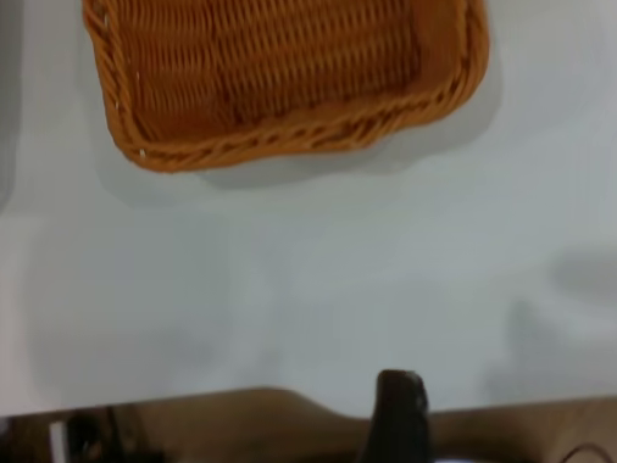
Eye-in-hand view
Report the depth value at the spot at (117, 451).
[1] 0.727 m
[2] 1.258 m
2
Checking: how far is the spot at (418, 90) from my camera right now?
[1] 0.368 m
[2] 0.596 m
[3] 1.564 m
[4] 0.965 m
1
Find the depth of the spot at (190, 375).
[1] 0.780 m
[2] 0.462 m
2
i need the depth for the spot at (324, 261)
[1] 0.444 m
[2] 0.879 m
1
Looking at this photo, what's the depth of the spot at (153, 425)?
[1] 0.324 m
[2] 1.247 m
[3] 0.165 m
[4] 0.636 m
2
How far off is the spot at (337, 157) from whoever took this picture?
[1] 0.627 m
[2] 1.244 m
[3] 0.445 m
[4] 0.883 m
3
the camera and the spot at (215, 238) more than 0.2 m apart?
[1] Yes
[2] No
1
